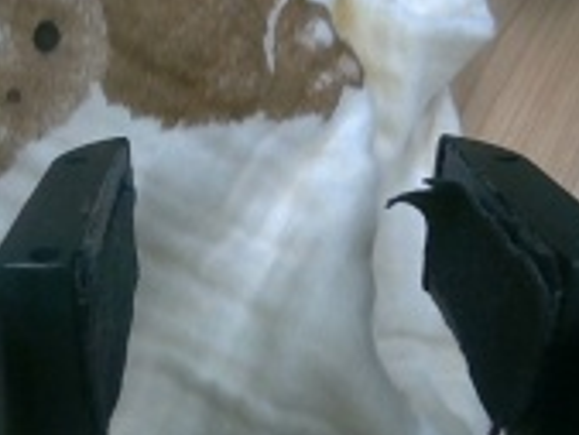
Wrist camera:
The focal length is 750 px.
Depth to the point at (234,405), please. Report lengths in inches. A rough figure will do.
4 in

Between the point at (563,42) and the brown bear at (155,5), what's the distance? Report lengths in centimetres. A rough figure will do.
11 cm

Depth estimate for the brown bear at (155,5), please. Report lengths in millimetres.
109 mm

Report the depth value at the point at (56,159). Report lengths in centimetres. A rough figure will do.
9 cm

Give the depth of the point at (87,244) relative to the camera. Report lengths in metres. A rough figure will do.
0.07 m

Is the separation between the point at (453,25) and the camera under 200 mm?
yes

